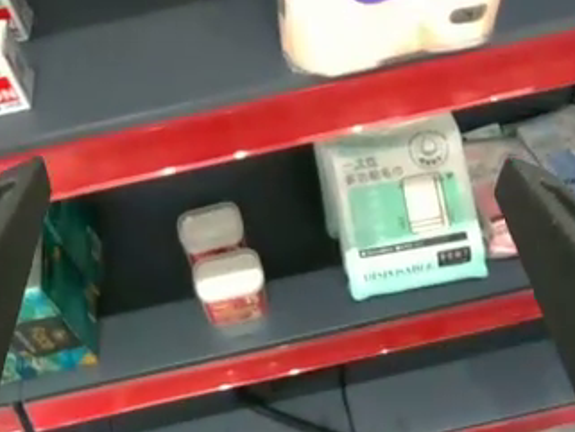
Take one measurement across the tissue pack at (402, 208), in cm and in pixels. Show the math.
Actual size ≈ 16.9 cm
Opposite edges: (336, 223), (469, 194)
Size in pixels = √((469 - 336)² + (223 - 194)²) = 136 px
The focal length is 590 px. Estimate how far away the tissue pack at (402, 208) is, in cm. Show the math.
Distance from the camera = focal length × actual size / size in pixels = 590 × 16.9 / 136 = 73.3 cm
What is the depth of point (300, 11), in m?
0.383
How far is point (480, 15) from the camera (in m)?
0.396
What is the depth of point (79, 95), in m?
0.437
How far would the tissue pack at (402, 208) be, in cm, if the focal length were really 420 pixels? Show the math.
Distance from the camera = focal length × actual size / size in pixels = 420 × 16.9 / 136 = 52.2 cm
